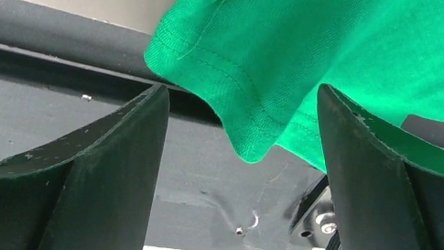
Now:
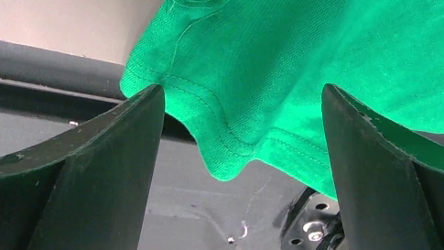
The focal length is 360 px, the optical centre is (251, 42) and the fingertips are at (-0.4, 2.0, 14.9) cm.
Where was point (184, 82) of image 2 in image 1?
[213, 57]
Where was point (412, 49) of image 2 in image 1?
out of view
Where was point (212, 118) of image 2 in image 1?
[241, 95]
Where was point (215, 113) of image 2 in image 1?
[245, 90]
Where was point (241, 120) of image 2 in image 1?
[276, 97]
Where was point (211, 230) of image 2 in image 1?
[219, 219]
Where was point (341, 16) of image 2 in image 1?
out of view
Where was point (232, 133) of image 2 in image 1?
[266, 111]
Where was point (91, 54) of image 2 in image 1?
[115, 20]
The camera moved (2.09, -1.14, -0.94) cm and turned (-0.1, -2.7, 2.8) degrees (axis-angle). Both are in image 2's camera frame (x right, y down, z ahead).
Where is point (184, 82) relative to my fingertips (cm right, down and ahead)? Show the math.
Match in image 1: (213, 57)
Lens distortion: small
Corrected for the turn = (213, 57) rotated by (0.1, 2.7, -2.8) degrees = (231, 58)
Shift in x = 231 − 184 = 47 px
Pixels from centre = 231 − 251 = -20 px
Depth = (focal length × move right − pixels from centre × move ahead) ÷ shift = (360 × 2.09 − (-20) × (-0.94)) ÷ 47 = (752.4 − 18.8) ÷ 47 = 733.6 ÷ 47 = 15.6 cm
Right of the camera = (x − centre x) × depth ÷ focal length = (184 − 251) × 15.6 ÷ 360 = -2.9 cm
Down from the camera = (y − centre y) × depth ÷ focal length = (82 − 42) × 15.6 ÷ 360 = 1.7 cm
From the fingertips = (right, down, depth) − fingertips = (-2.9, 1.7, 15.6) − (-0.4, 2.0, 14.9) = (-2.5, -0.3, 0.7) cm
Between the fingers? maybe
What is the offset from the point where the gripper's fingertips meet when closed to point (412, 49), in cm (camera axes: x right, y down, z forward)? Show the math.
Match in image 1: out of view, so can't triangulate
Depth by eye ≈ 15.3 cm
Right of the camera = (x − centre x) × depth ÷ focal length = (412 − 251) × 15.3 ÷ 360 = 6.8 cm
Down from the camera = (y − centre y) × depth ÷ focal length = (49 − 42) × 15.3 ÷ 360 = 0.3 cm
From the fingertips = (right, down, depth) − fingertips = (6.8, 0.3, 15.3) − (-0.4, 2.0, 14.9) = (7.2, -1.7, 0.4) cm
Between the fingers? no
